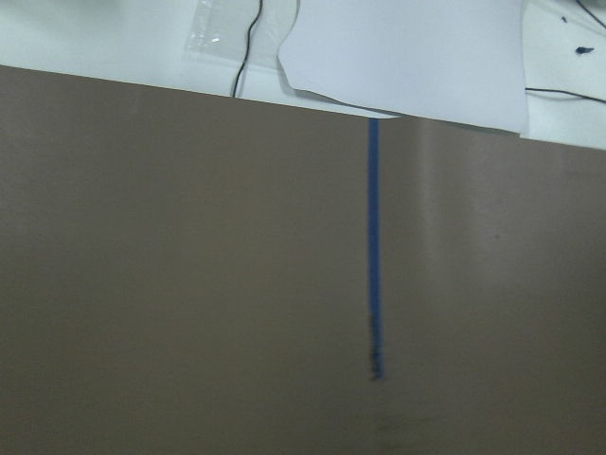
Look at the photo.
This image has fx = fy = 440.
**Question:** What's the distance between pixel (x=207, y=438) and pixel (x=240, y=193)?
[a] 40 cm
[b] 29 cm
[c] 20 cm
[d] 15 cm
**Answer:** [c] 20 cm

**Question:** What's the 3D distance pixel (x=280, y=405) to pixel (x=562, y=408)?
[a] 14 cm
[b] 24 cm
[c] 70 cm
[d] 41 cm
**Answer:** [b] 24 cm

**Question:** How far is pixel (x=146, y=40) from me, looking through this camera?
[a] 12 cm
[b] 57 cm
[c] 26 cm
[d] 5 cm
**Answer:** [b] 57 cm

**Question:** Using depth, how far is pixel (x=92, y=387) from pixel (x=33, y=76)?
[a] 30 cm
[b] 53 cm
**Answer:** [a] 30 cm

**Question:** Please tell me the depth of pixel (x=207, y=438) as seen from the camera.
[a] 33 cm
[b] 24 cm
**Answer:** [a] 33 cm

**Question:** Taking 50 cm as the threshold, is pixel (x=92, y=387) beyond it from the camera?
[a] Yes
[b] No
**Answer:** [b] No

